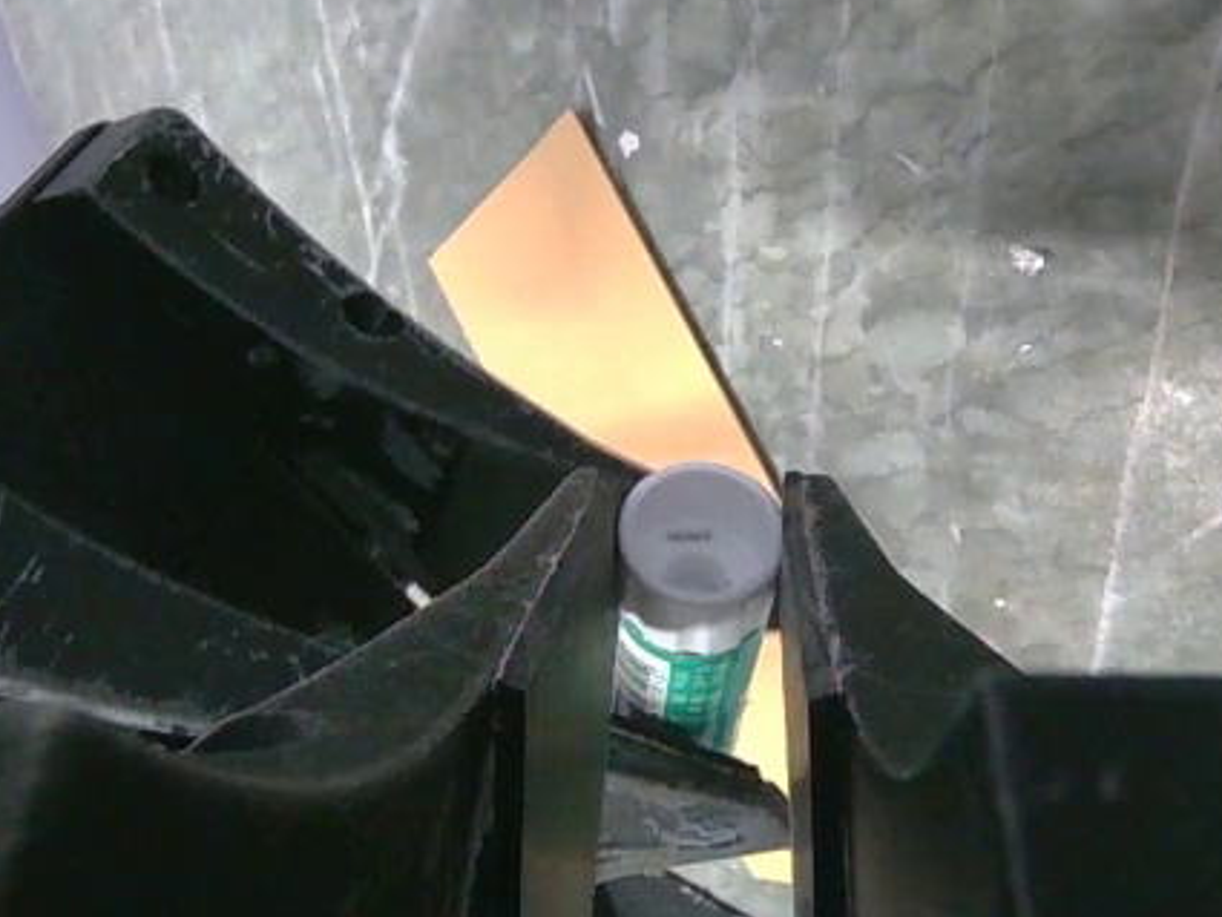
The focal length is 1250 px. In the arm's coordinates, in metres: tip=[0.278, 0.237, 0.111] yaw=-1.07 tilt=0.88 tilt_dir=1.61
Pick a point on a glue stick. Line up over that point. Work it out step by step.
Glue stick: pixel (697, 576)
Going straight down, the gripper lands at: (710, 495)
Gap right in the image ≈ 0.005 m
Gap up in the image ≈ -0.005 m
Image right, in the arm's axes = (cos(yaw), sin(yaw)) = (cos(-1.07), sin(-1.07)) = (0.480, -0.877)
Image up, in the arm's axes = (-sin(yaw), cos(yaw)) = (0.877, 0.480)
Move = gap right × image right + gap up × image up = 0.005 × (0.480, -0.877) + (-0.005) × (0.877, 0.480) = (-0.002, -0.007) m
Goal = tip + move = (0.278, 0.237) + (-0.002, -0.007) = (0.276, 0.230) m
Distance to move = √((-0.002)² + (-0.007)²) = 0.007 m
Already lined up (within 0.02 m)? 0.007 < 0.02, so yes
